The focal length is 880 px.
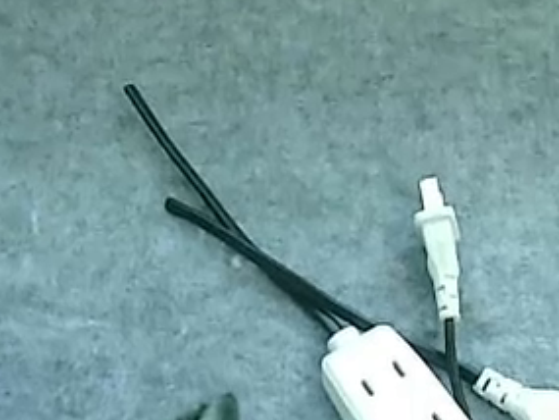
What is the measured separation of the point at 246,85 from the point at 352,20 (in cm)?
5.5

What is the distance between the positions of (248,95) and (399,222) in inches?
3.11

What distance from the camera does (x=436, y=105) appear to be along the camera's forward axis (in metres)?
0.348

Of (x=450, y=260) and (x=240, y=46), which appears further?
(x=240, y=46)

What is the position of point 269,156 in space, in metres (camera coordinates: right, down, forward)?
(-0.004, -0.020, 0.332)

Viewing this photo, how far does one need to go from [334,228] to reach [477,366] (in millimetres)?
70

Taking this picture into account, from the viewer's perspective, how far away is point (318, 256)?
31.2 centimetres

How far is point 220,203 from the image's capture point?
321mm

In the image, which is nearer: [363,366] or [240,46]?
[363,366]

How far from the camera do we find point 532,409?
0.911 ft

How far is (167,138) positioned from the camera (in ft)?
1.080

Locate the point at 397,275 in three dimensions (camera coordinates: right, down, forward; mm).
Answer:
(41, 23, 309)

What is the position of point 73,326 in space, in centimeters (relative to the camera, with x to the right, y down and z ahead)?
(-6.8, 3.9, 29.5)

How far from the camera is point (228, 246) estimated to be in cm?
31.2

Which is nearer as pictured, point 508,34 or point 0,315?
point 0,315

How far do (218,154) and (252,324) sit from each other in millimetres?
70

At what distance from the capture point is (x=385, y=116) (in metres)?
0.344

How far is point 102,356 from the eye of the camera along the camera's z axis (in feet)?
0.953

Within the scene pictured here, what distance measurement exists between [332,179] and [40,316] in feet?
0.375

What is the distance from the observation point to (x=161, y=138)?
12.94 inches

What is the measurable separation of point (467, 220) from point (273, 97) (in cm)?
8.9
